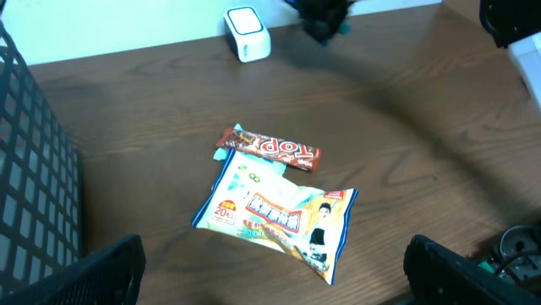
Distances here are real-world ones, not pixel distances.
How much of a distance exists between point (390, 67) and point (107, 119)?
2.232 ft

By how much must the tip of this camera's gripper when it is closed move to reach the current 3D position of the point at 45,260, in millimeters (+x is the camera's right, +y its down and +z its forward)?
(-216, 69, 164)

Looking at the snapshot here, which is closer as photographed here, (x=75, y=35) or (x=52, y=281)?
(x=52, y=281)

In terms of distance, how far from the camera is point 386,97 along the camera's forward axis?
0.641 m

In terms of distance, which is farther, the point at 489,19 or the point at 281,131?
the point at 281,131

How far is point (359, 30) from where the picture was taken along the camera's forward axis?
32.75 inches

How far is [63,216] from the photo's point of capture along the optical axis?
0.324 m

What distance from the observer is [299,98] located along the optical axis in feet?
2.024

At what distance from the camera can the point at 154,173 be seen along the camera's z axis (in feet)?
1.547

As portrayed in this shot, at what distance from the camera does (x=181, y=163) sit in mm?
486

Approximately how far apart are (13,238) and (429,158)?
606mm

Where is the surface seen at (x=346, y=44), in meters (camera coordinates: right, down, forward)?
(0.208, -0.306, 0.773)

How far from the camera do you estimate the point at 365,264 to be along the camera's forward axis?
1.308 feet

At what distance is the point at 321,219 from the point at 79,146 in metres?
0.449

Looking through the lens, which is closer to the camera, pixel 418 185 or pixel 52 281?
pixel 52 281

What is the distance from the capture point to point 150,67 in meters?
0.655

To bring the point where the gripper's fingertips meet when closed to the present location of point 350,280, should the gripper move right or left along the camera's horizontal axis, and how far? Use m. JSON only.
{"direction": "right", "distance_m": 0.110}

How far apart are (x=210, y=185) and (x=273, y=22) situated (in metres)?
0.562

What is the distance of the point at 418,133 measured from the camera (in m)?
0.573

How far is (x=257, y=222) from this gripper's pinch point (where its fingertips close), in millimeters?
316

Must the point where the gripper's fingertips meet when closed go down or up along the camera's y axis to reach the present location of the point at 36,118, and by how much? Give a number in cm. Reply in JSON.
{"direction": "up", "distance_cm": 7.4}

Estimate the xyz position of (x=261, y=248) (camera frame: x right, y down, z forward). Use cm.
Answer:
(-1.6, 14.0, 40.4)

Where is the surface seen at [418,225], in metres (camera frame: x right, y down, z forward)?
(0.236, 0.118, 0.443)

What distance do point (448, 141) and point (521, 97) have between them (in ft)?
0.977

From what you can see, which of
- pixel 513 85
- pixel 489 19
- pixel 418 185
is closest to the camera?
pixel 489 19

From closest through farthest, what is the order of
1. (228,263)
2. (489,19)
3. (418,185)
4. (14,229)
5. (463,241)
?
(14,229) < (489,19) < (228,263) < (463,241) < (418,185)

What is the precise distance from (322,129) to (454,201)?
26.8cm
